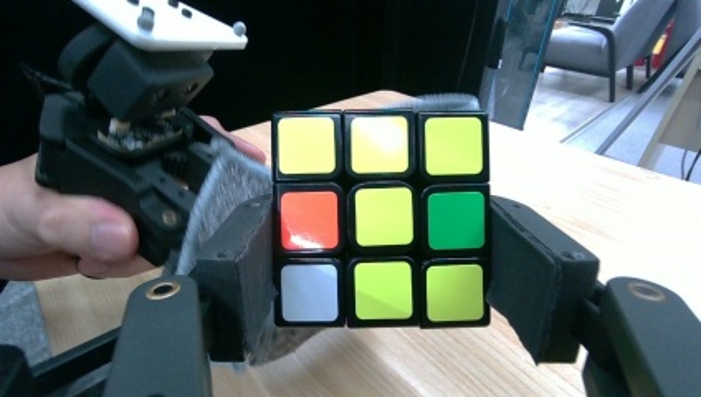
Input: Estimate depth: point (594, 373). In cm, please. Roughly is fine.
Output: 7 cm
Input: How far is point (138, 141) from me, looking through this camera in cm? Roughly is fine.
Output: 15 cm
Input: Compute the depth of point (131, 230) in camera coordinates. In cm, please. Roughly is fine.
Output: 14 cm
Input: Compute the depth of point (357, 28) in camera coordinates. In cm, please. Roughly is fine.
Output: 128 cm
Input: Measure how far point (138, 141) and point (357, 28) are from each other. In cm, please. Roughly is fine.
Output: 127 cm
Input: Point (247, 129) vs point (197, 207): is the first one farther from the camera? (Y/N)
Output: Y
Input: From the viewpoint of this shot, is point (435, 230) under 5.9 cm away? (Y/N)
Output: N
